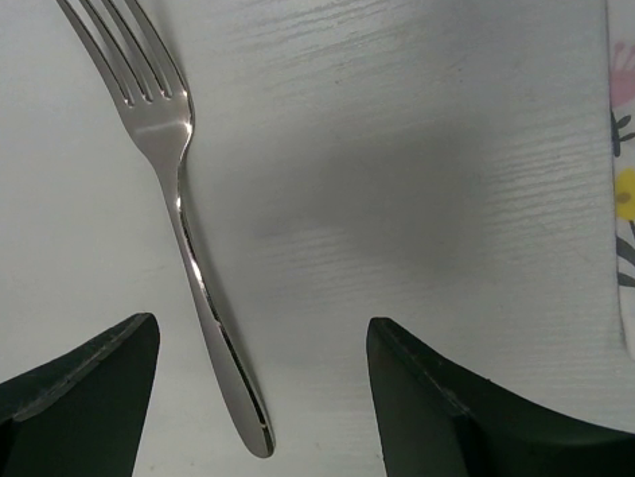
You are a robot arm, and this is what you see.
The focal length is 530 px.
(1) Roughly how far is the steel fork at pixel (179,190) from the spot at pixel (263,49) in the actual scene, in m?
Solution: Close to 0.055 m.
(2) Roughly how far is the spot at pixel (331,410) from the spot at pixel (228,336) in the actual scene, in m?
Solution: Close to 0.050 m.
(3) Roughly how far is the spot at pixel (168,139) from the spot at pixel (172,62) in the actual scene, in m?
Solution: Close to 0.024 m.
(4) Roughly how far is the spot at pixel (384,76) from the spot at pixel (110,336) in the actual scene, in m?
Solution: Close to 0.101 m.
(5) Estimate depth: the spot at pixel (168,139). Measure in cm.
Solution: Around 17.1 cm.
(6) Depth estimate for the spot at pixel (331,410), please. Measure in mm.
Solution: Roughly 202 mm from the viewpoint.
